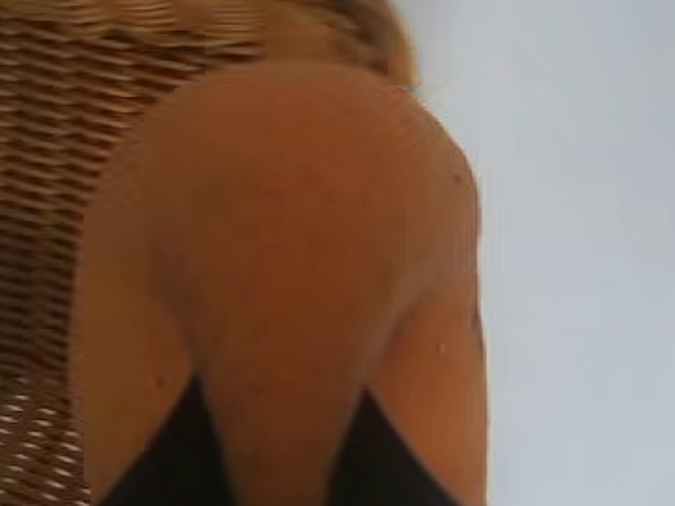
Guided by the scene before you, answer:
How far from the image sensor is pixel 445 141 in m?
0.314

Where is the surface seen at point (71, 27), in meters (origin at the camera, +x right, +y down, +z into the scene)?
(-0.088, -0.074, 0.311)

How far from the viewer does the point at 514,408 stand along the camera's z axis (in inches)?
12.87

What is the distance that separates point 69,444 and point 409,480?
0.255 meters

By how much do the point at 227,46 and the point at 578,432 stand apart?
0.167 m

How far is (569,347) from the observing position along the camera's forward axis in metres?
0.321

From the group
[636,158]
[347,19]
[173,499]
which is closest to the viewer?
[173,499]

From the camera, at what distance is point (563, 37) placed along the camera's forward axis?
0.996ft

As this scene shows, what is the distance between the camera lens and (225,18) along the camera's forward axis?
270 millimetres

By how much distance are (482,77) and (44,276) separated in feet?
0.539

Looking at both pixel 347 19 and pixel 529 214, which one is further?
pixel 529 214

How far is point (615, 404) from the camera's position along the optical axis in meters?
0.323

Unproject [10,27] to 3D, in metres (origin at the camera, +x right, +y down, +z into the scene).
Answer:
(-0.112, -0.077, 0.323)

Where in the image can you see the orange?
(297, 236)

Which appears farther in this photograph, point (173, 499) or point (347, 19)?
point (347, 19)

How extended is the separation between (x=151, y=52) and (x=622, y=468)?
0.202 meters

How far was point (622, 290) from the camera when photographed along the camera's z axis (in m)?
0.316

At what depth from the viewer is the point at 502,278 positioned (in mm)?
320
